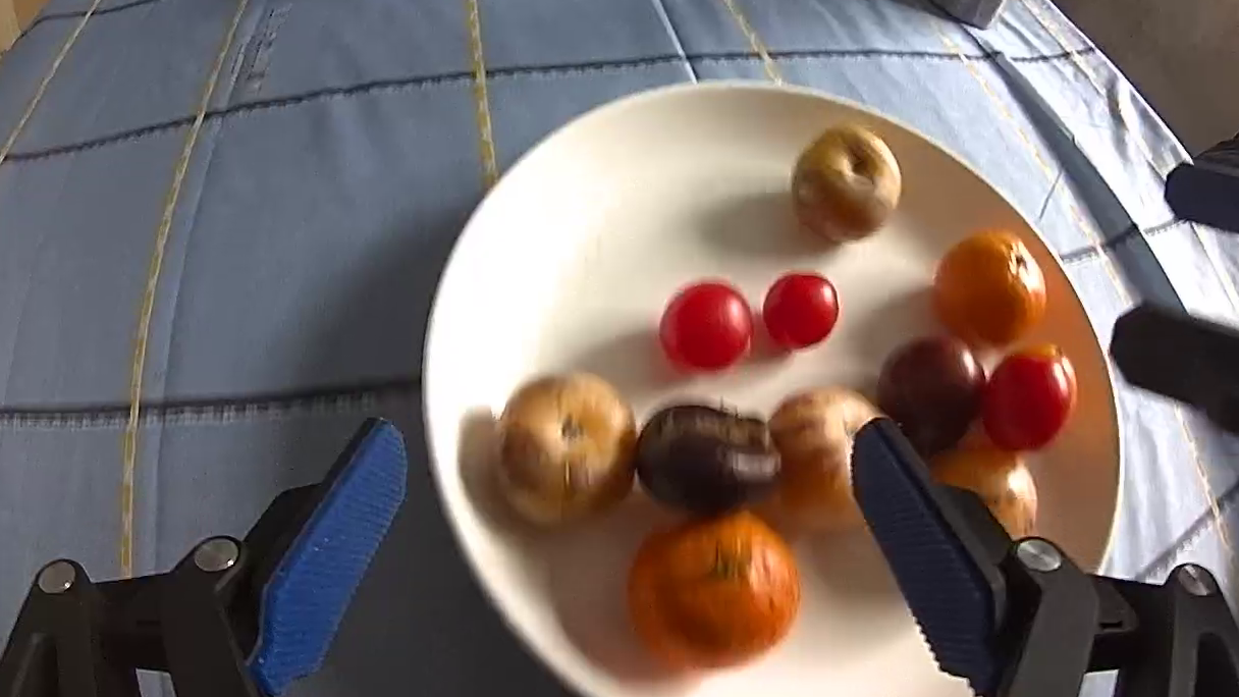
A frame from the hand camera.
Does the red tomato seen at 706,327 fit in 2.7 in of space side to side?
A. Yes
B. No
A.
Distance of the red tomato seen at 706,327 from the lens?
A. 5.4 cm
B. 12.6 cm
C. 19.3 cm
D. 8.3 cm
C.
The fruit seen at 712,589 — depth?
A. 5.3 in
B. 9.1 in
A.
